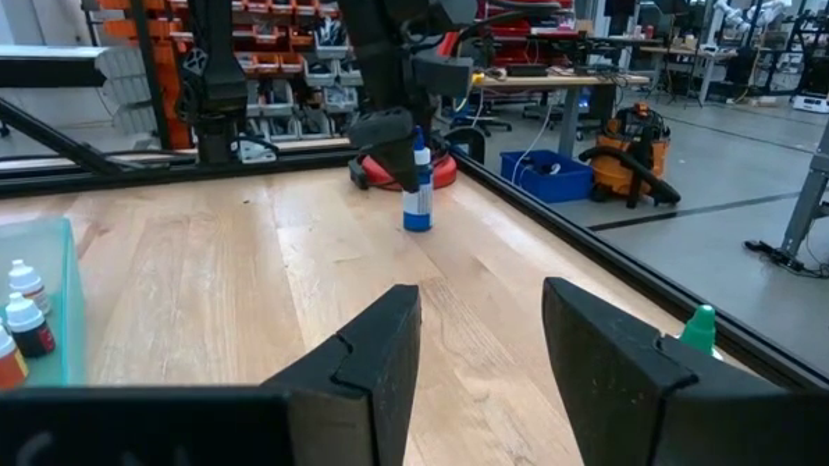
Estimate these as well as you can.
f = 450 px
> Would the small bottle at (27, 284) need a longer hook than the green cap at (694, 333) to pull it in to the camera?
yes
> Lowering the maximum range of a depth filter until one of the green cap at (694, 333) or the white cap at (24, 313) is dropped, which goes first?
the white cap
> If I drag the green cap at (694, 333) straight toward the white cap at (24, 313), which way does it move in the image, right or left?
left
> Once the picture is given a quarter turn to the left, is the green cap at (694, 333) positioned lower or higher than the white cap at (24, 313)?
higher
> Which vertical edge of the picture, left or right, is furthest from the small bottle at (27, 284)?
right
